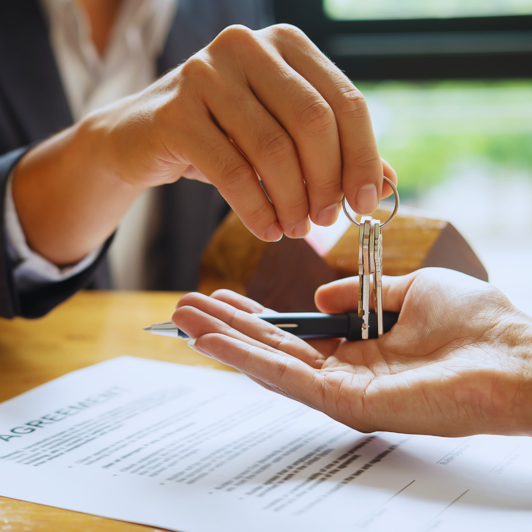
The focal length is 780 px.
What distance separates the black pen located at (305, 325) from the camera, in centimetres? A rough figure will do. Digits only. 37
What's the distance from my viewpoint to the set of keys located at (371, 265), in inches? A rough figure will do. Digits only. 15
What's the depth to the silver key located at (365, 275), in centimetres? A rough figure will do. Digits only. 37
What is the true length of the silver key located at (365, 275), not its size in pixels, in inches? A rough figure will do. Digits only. 2
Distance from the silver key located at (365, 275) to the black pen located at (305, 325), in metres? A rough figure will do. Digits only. 0.04
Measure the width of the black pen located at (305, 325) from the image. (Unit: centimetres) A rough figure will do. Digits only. 1
